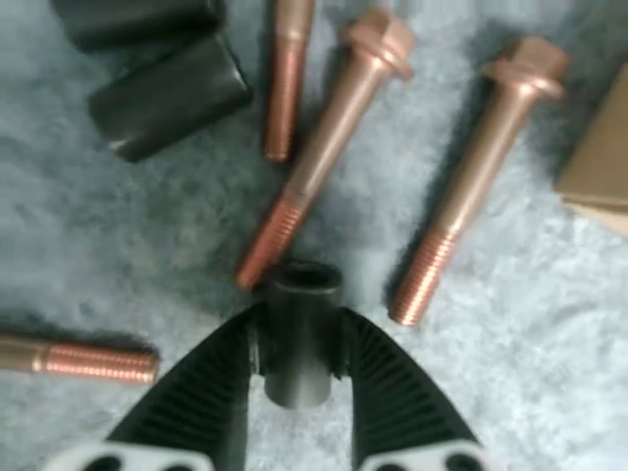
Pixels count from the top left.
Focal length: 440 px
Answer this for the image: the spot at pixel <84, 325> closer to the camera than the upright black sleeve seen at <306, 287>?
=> no
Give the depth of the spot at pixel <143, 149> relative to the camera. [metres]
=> It's roughly 0.104 metres from the lens.
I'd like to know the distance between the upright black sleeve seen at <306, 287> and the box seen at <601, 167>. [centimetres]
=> It comes to 7.2 centimetres.
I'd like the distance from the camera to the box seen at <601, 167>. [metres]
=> Maybe 0.100 metres.
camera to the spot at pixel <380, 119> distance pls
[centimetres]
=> I'd estimate 11.4 centimetres.
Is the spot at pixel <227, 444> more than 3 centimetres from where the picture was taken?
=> yes
